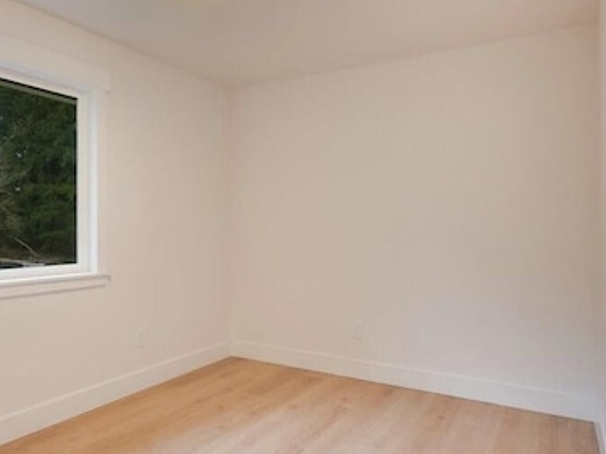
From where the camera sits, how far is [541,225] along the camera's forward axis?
11.7 ft

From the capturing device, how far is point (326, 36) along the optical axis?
3377mm

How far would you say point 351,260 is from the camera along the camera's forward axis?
410 cm

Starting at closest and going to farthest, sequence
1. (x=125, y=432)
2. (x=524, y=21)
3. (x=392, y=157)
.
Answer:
(x=125, y=432) < (x=524, y=21) < (x=392, y=157)

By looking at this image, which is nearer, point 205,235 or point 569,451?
point 569,451

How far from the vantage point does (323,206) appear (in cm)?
421

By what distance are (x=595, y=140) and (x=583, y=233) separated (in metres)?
0.57

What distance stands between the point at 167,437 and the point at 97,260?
1.22m

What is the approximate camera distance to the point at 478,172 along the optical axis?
3719mm

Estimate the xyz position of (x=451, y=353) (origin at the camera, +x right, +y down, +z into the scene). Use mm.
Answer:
(1016, 900, 3771)

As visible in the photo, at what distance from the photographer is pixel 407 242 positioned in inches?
154

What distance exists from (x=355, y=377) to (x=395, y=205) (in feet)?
4.53

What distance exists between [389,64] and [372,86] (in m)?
0.19

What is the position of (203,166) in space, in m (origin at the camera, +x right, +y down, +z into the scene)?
(-0.87, -0.52, 4.22)

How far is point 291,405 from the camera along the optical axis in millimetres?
3358

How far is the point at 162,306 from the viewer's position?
372cm

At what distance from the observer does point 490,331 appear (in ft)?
12.0

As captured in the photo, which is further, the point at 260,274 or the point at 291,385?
the point at 260,274

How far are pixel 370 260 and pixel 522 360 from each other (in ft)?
3.89

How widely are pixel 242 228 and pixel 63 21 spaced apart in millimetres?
2312

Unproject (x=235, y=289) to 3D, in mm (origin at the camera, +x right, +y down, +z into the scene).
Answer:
(-645, 582, 4584)

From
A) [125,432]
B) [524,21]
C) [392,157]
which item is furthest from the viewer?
[392,157]
